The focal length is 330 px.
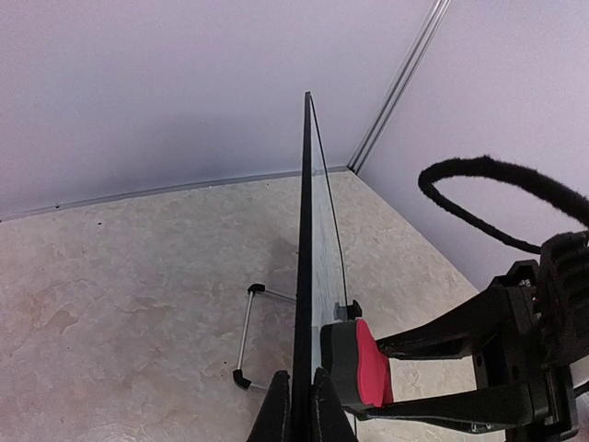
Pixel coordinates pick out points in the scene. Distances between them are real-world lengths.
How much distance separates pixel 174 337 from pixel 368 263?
15.18 inches

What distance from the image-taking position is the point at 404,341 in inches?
5.96

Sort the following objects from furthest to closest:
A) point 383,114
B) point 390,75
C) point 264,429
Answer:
point 383,114 > point 390,75 > point 264,429

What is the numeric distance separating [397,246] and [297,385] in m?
0.649

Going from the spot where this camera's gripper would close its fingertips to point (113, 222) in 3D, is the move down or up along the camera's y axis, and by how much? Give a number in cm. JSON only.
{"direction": "up", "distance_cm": 5.0}

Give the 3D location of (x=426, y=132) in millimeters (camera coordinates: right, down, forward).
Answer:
(350, -239, 800)

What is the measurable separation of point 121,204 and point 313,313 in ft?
1.515

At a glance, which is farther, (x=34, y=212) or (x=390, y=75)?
(x=390, y=75)

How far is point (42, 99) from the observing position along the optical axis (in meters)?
0.322

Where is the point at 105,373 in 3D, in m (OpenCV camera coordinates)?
(-0.204, 0.162, 0.281)

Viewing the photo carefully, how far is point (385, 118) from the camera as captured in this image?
0.865 meters

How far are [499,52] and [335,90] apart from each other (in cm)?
42.7

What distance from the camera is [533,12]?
19.94 inches

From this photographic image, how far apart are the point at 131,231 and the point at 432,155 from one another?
731mm

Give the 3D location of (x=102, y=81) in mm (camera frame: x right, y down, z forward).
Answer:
(-268, -195, 368)

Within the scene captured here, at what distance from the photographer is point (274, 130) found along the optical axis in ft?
2.176

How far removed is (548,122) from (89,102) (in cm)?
88.9

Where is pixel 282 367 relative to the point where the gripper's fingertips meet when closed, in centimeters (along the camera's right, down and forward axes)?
(-1.7, 13.1, 28.4)

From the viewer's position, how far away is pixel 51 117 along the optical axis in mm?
347

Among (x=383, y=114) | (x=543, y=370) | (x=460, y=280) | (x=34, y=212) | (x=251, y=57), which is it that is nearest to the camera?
(x=543, y=370)

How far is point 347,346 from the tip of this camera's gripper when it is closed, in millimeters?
41

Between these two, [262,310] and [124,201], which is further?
[124,201]

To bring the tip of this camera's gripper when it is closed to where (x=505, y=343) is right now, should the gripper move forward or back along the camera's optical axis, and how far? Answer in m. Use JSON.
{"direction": "forward", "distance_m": 0.040}

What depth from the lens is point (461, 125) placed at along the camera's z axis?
725 mm

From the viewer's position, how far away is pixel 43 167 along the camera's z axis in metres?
0.381

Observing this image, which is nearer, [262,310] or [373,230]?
[262,310]

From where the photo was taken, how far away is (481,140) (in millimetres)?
693
